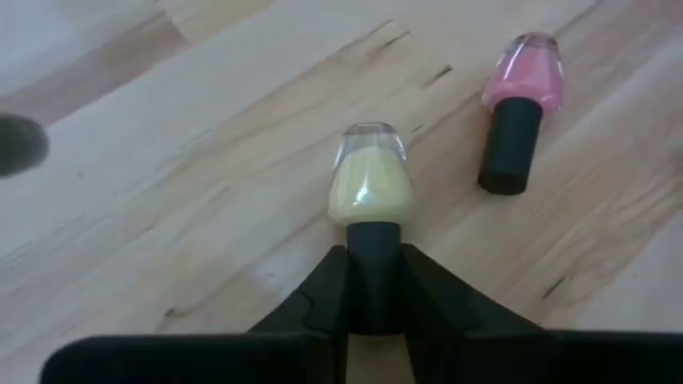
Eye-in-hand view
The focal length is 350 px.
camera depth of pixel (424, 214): 4.0 inches
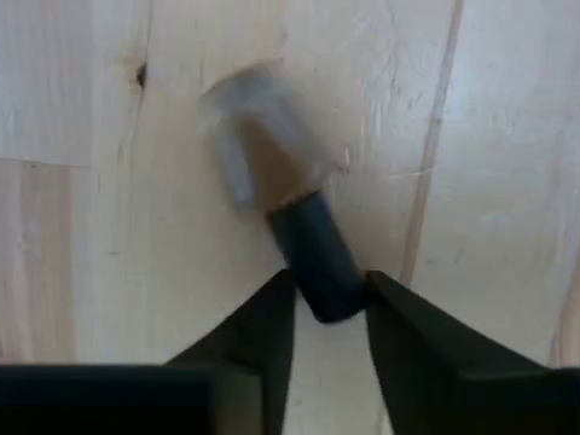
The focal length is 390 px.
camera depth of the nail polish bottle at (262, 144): 3.9 inches
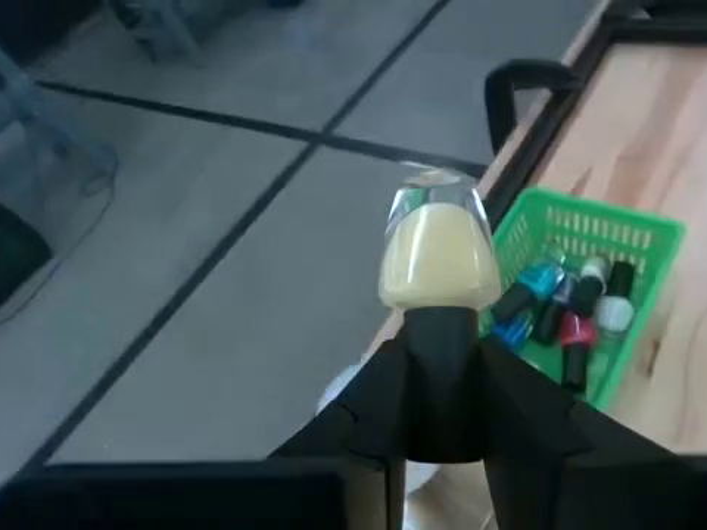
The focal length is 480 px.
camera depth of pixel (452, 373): 3.6 inches
